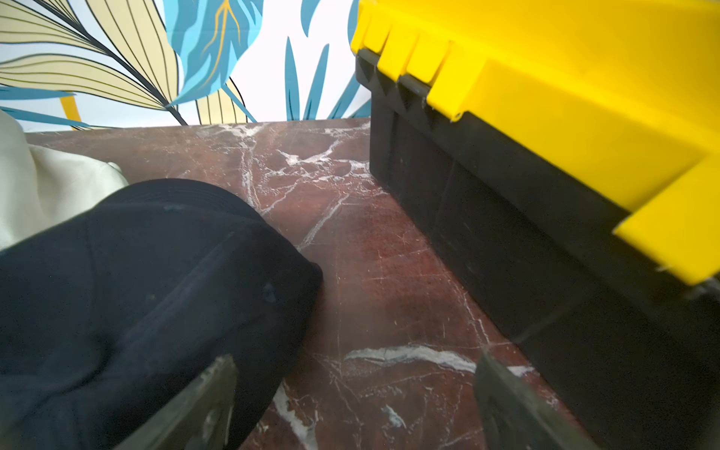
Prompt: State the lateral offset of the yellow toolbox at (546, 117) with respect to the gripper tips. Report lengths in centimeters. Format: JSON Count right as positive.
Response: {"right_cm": 7.6}

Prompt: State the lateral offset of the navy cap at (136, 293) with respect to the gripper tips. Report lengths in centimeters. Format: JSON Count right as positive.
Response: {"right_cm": -8.3}

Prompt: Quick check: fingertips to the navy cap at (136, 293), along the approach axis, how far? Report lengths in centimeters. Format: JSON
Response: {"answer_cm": 1.1}

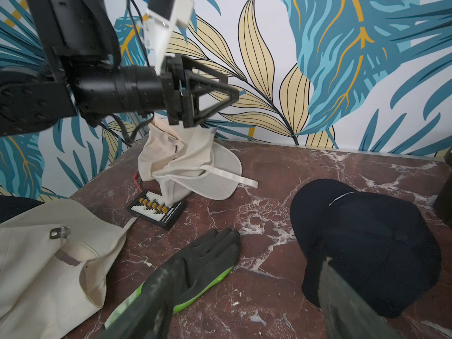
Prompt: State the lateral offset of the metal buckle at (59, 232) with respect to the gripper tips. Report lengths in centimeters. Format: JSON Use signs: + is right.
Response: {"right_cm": -33.1}

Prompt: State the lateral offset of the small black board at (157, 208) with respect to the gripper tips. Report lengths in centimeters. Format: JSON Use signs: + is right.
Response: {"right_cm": -21.6}

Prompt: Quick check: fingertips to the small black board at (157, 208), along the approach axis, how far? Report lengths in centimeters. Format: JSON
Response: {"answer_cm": 30.6}

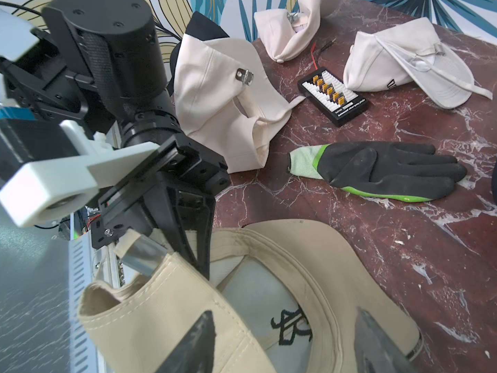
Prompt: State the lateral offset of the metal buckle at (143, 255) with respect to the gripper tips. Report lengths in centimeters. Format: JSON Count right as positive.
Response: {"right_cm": -9.3}

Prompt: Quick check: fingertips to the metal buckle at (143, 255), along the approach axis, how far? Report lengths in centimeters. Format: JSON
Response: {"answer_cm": 5.6}

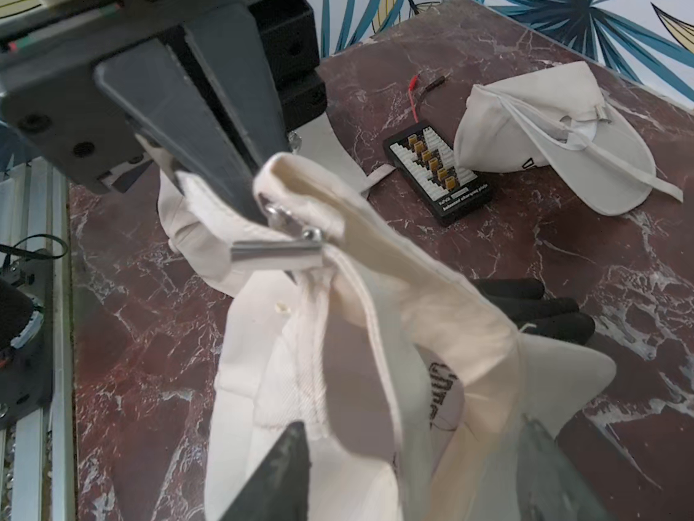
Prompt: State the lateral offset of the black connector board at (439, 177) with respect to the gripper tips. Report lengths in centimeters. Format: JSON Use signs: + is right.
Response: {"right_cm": 3.0}

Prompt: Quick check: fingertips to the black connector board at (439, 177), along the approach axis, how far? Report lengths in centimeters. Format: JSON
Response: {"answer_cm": 37.0}

